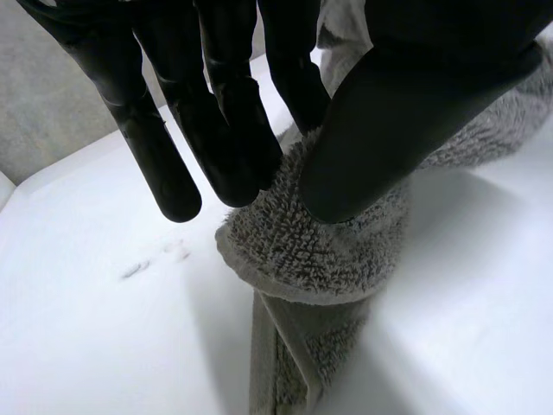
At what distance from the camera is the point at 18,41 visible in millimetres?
634

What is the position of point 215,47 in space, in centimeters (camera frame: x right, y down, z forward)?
(-2.4, -6.4, 13.2)

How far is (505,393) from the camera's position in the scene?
0.146 meters

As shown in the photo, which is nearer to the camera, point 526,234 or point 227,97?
point 227,97

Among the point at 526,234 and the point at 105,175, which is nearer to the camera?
the point at 526,234

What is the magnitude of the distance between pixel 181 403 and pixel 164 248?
0.149m

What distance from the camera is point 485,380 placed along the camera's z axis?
0.152 meters

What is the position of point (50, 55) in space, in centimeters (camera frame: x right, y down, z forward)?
(-44.6, -30.5, 66.2)

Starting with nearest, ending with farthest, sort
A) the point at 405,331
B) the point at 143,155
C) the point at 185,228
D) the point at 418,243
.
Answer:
the point at 143,155 → the point at 405,331 → the point at 418,243 → the point at 185,228

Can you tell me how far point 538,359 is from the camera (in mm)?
152

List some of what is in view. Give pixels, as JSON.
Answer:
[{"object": "towel", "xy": [320, 251]}]

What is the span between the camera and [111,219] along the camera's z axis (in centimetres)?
39.8

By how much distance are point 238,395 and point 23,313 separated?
0.251 m

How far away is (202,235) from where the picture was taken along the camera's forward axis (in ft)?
0.985

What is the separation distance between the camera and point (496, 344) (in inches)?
6.36

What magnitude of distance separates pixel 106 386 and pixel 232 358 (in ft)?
0.285

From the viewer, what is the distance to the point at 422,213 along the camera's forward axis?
0.777 ft

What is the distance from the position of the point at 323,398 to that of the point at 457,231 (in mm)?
132
